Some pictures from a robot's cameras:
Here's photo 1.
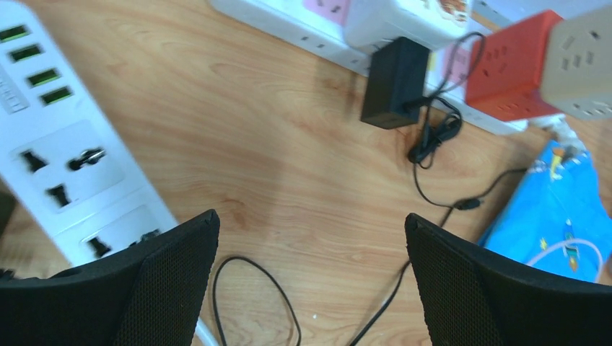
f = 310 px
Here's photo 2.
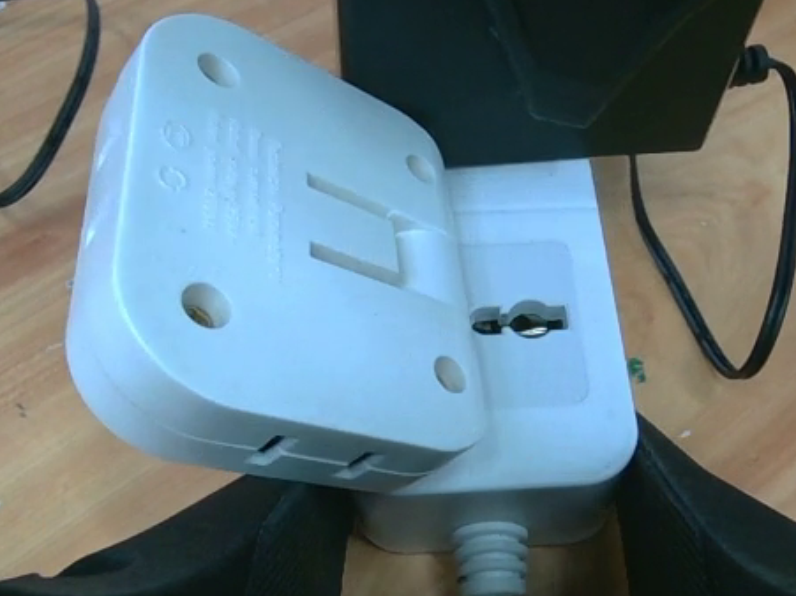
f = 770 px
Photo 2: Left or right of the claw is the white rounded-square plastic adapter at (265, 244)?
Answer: left
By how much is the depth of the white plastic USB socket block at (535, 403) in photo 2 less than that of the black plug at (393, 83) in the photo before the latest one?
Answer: 63 mm
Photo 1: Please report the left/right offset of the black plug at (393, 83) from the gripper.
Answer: 48 mm right
